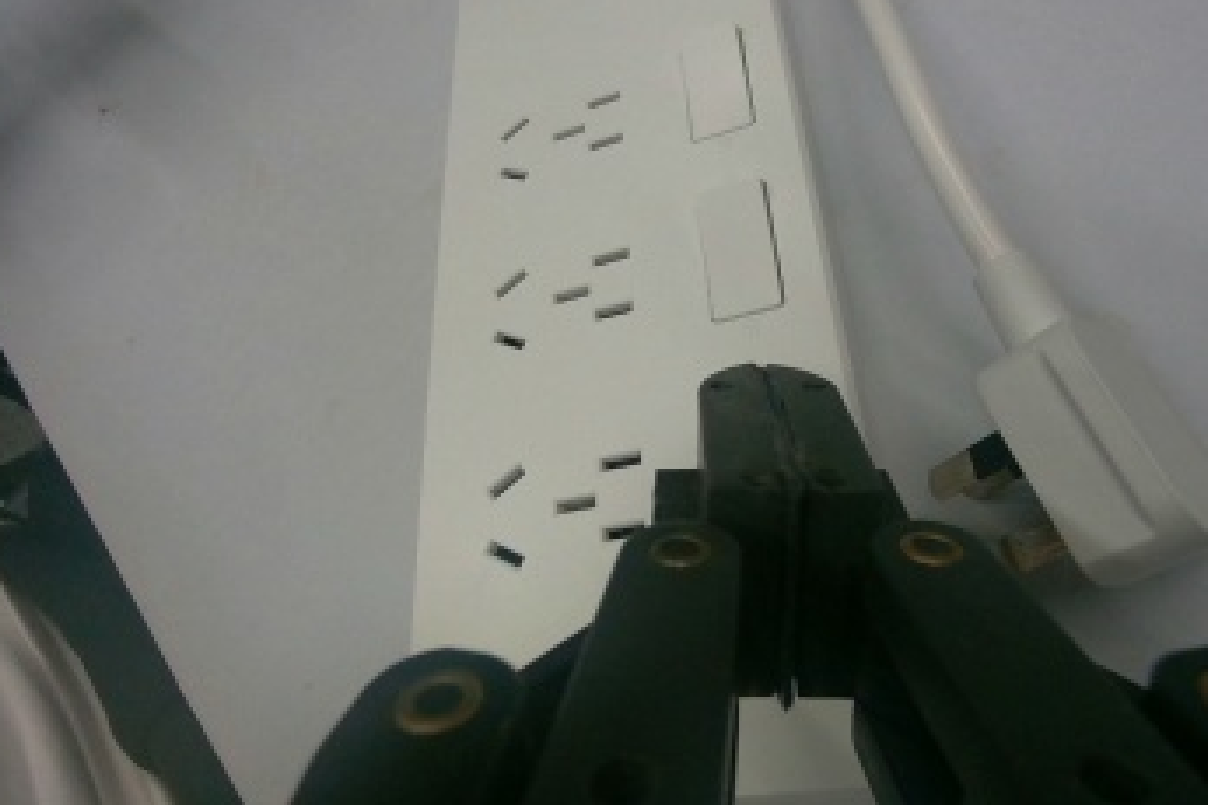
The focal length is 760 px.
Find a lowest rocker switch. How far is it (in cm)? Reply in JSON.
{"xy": [740, 246], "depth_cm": 14.5}
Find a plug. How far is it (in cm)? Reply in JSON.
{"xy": [1104, 467], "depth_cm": 10.0}
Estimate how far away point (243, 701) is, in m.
0.173
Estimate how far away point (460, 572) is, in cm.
13.8
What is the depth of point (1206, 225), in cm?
14.2
